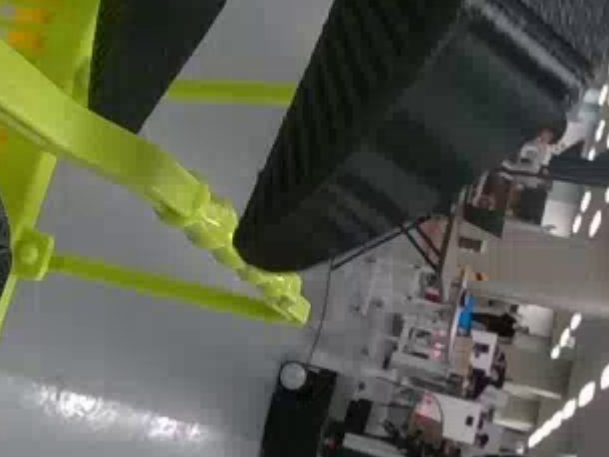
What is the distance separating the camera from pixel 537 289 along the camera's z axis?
9.33 meters

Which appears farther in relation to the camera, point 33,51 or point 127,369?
point 127,369

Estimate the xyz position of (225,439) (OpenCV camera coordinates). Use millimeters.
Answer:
(-374, 997, 3683)

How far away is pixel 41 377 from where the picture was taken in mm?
2073

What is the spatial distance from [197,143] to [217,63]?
31.0cm

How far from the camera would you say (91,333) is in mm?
2291

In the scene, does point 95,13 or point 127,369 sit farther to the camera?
point 127,369

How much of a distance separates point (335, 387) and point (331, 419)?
0.678 ft

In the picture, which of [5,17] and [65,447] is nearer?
[5,17]

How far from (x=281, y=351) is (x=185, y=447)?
3.873ft

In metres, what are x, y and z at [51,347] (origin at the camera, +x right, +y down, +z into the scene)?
(-0.684, 0.323, 2.099)

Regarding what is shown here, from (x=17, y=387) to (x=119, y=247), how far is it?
54.8cm

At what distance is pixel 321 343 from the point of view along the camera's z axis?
202.76 inches

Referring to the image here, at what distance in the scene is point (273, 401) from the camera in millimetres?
4283

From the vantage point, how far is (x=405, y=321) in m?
7.67

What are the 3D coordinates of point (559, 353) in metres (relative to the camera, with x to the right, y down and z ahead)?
(3.472, 1.717, 10.863)

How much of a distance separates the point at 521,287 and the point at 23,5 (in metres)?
9.41

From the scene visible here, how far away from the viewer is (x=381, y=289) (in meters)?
6.86

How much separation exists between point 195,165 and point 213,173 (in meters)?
0.18

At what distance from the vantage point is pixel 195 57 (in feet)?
8.75

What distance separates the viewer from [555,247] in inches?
367.71
